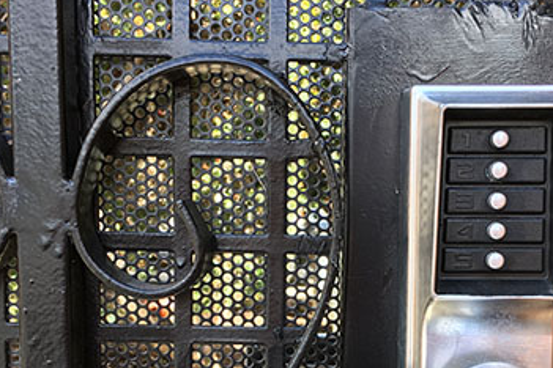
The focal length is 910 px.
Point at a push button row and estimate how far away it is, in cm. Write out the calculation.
Location: (493, 260)
Edge pixels: (445, 261), (542, 260)
Size in the image = √((542 - 445)² + (261 - 260)²) = 97 px
True size ≈ 4.5 cm
Distance from the camera = focal length × true size / size in the image = 910 × 4.5 / 97 = 42.2 cm
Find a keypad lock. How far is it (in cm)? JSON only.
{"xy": [463, 305], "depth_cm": 42.4}
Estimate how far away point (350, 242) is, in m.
0.457
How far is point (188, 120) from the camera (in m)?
0.470
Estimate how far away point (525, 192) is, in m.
0.417
